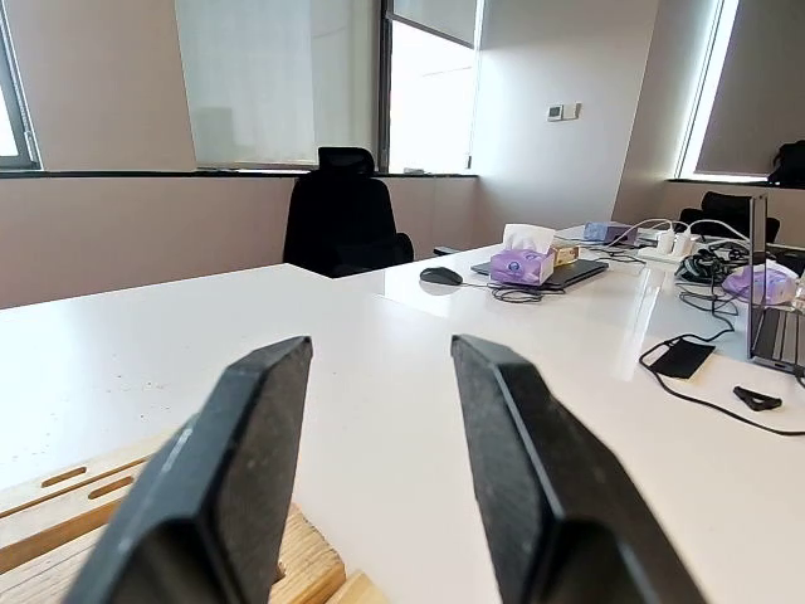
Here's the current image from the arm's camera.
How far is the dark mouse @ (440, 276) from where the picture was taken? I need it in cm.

87.7 centimeters

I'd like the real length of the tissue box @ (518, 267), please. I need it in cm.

13.5 centimeters

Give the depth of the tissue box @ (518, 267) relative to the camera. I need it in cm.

82.8 centimeters

